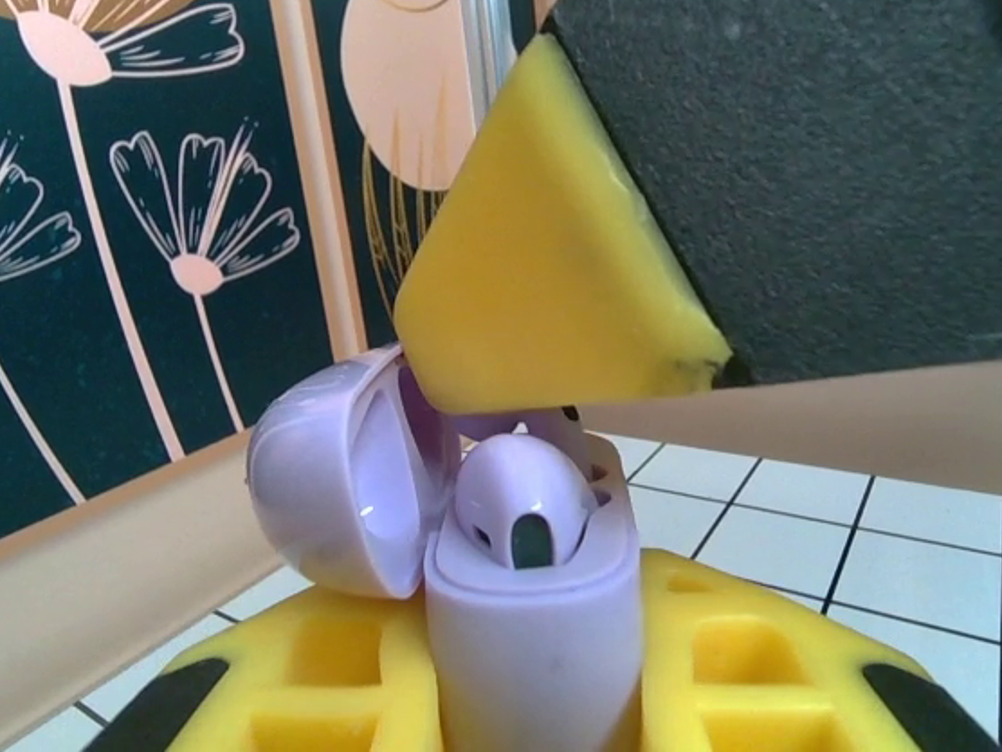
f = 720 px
The width across the lilac earbud seen at x=525, y=500 works out to 13 millimeters.
